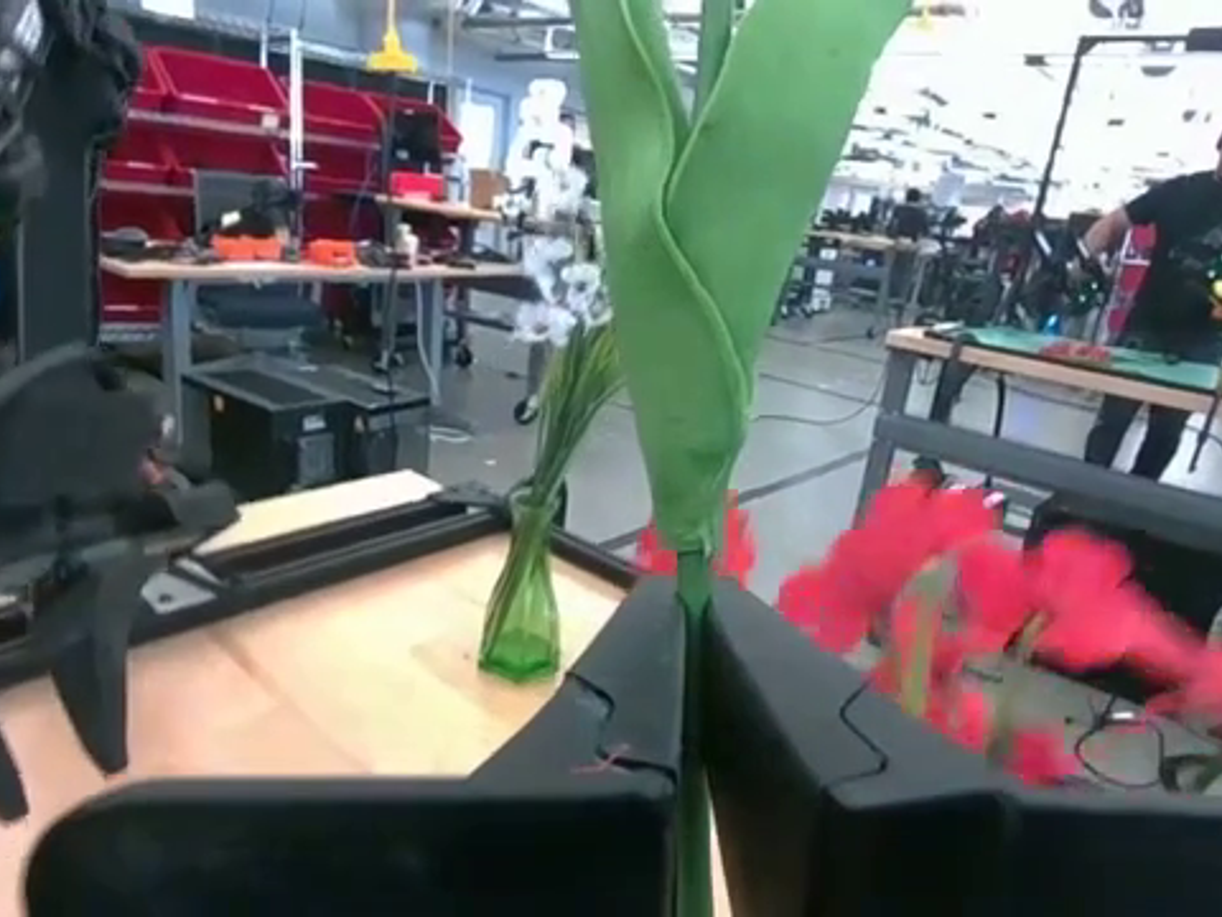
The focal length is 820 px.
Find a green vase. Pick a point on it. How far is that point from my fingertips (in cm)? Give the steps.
Where the fingertips would meet: at (698, 604), depth ~ 10.9 cm
Green vase: at (523, 610), depth ~ 57.5 cm
Ahead = object depth - fingertip depth = 57.5 - 10.9 = 46.6 cm
Right of the fingertips ~ -7.7 cm
Down from the fingertips ~ 8.4 cm
Distance = sqrt(ahead**2 + right**2 + down**2) = sqrt(46.6**2 + (-7.7)**2 + 8.4**2) = 48.0 cm
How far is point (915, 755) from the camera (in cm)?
6.1
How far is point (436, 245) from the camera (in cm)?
411.9
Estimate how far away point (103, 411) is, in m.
0.268
